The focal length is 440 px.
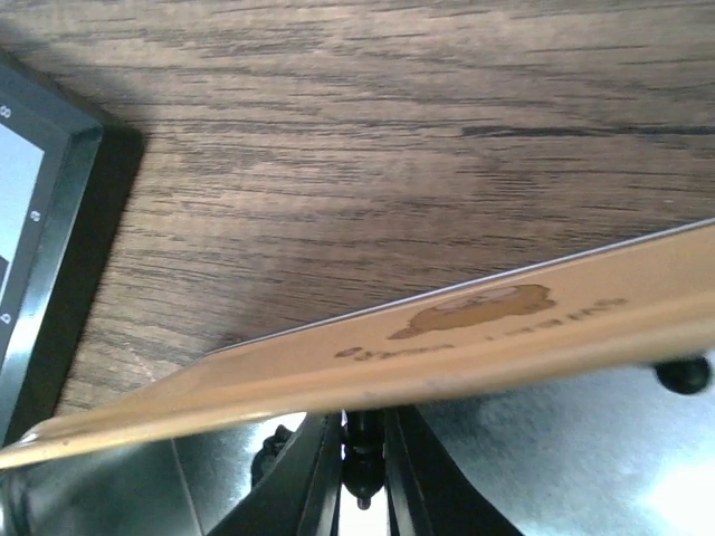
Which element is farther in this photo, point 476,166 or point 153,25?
point 153,25

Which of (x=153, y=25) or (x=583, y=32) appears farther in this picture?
(x=153, y=25)

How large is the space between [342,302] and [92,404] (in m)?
0.092

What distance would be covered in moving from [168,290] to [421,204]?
0.074 metres

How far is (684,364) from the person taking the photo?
75 mm

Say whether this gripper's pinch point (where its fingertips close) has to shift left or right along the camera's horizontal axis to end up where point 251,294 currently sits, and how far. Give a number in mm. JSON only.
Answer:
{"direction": "left", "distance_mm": 28}

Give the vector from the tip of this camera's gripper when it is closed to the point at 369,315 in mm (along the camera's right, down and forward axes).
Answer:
(2, -24, 4)

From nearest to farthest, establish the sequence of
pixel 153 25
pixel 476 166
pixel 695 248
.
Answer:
1. pixel 695 248
2. pixel 476 166
3. pixel 153 25

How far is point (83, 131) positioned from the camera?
0.346 feet

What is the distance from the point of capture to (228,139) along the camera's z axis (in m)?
0.110

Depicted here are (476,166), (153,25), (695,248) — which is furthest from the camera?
(153,25)

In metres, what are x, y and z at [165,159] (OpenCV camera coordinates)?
(-0.051, -0.029, 0.117)

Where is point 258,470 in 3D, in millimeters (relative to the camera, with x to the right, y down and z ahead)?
(-24, 51, 108)

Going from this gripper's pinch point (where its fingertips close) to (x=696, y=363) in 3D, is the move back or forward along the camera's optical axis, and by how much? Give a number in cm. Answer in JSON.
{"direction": "back", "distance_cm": 2.0}

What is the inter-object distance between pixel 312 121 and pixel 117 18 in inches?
2.59

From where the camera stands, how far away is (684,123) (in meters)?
0.079

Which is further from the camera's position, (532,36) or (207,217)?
(207,217)

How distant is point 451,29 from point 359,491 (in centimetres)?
9.6

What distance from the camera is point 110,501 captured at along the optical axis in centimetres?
9.7

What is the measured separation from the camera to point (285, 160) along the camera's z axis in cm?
10.6

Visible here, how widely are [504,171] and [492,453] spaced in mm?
60

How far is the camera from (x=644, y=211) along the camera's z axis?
0.083 metres

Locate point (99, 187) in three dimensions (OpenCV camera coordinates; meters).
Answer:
(-0.066, -0.021, 0.112)

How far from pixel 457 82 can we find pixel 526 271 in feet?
0.139

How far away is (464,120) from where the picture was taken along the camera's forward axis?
0.092 m

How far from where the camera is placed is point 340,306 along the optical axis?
0.105 meters

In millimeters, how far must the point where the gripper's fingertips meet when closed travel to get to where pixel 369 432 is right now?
9
